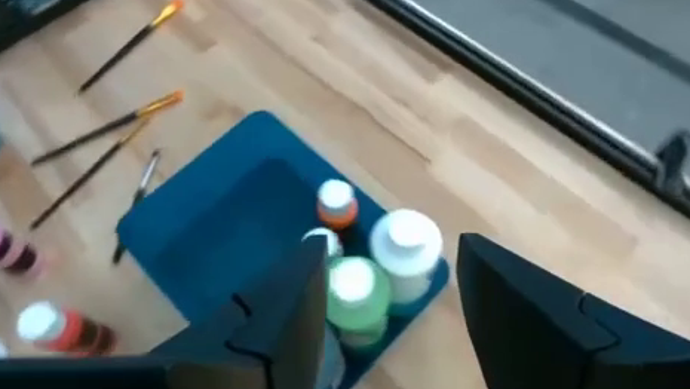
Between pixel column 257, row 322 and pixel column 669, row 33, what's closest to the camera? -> pixel column 257, row 322
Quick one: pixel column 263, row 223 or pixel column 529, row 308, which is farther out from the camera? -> pixel column 263, row 223
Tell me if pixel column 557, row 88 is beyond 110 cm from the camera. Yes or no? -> yes
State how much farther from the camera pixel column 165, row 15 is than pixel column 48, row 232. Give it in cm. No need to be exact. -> 13
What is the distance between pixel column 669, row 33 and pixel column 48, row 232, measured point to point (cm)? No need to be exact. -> 195
